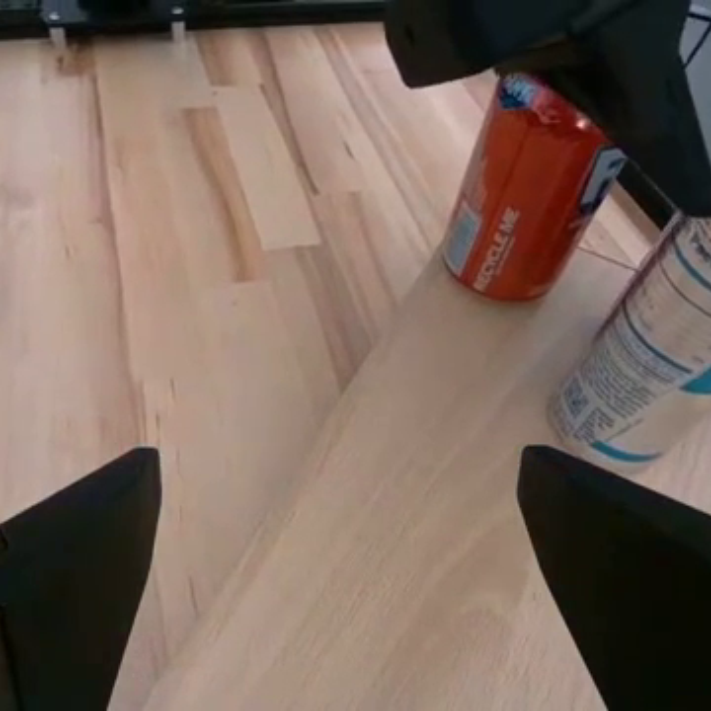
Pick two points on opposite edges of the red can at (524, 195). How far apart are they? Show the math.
Real size: about 6.3 cm
Endpoints: (469, 164), (584, 230)
Apparent size = sqrt((584 - 469)^2 + (230 - 164)^2) = 133 px
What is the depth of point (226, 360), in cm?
36.9
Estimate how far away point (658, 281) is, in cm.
23.0
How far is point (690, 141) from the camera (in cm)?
18.7
